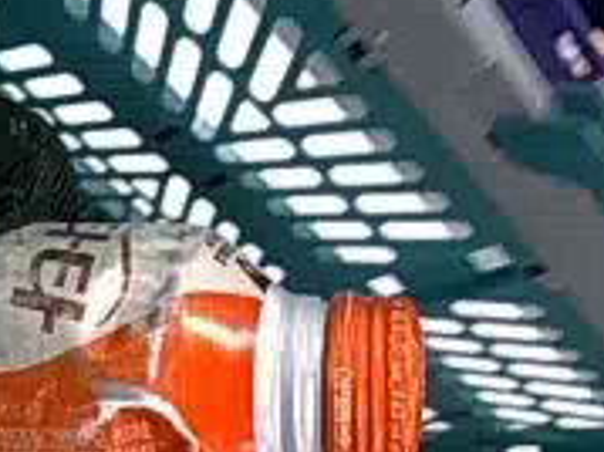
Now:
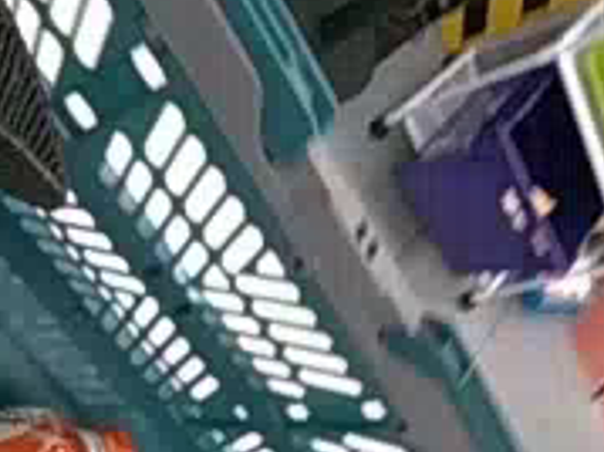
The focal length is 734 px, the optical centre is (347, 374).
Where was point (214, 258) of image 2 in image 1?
[239, 86]
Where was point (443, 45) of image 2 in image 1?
out of view
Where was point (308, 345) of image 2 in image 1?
[390, 184]
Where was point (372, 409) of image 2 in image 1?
[488, 258]
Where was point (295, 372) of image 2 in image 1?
[376, 229]
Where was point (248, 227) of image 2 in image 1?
[277, 21]
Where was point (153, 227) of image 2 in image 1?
[151, 66]
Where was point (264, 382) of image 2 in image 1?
[336, 252]
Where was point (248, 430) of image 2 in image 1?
hidden
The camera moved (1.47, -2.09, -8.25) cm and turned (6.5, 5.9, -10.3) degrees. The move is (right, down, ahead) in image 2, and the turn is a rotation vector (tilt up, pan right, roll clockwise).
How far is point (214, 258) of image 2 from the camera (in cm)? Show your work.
In image 1: (239, 86)
Lens distortion: small
With the camera's turn undone = (239, 86) rotated by (-6.5, -5.9, 10.3) degrees = (212, 153)
Disparity in y = 153 - 258 = -105 px
Pixels from centre = 153 - 374 = -221 px
Depth = (focal length * move down - pixels from centre * move ahead) / disparity = (734 * (-2.09) - (-221) * (-8.25)) / (-105) = (-1534.06 - 1823.25) / (-105) = -3357.31 / (-105) = 32.0 cm
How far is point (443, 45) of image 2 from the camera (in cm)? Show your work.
In image 1: out of view, so can't triangulate
Depth ~ 210.2 cm
